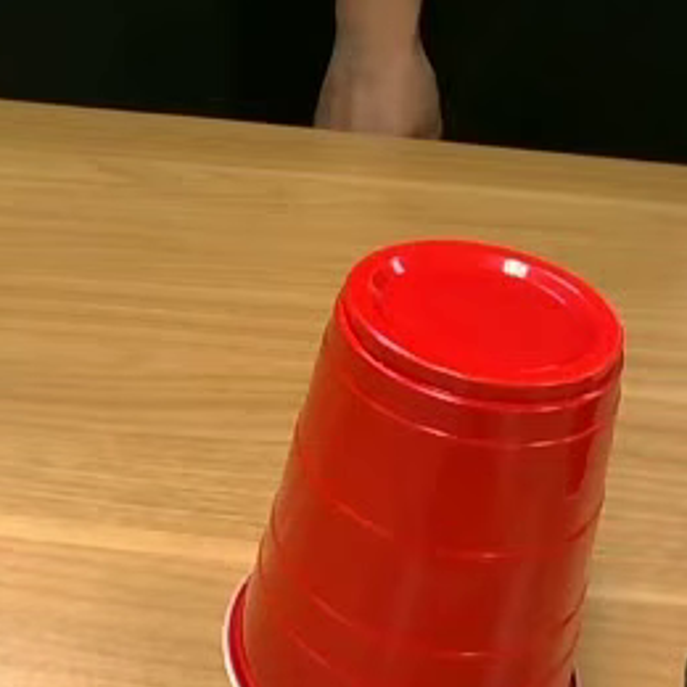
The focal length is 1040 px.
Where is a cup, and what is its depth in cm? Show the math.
Position in the image: (402, 627)
Edges: (272, 505), (589, 544)
Size in pixels = √((589 − 272)² + (544 − 505)²) = 319 px
Actual size ≈ 7.3 cm
Distance = focal length × actual size / size in pixels = 1040 × 7.3 / 319 = 23.8 cm
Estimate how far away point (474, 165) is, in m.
0.584
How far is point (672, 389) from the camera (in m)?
0.406
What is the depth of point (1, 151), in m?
0.556
